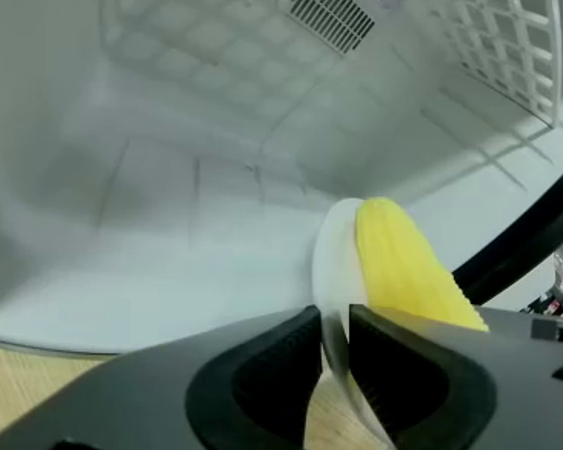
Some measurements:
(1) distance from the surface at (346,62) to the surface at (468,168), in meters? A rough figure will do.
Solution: 0.19m
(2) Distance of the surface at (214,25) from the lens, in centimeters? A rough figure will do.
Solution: 16cm
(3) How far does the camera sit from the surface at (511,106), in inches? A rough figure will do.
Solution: 6in
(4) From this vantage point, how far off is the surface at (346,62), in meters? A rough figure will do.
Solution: 0.21m
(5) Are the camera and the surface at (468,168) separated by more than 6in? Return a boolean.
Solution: true
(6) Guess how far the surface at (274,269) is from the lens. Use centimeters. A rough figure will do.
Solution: 18cm
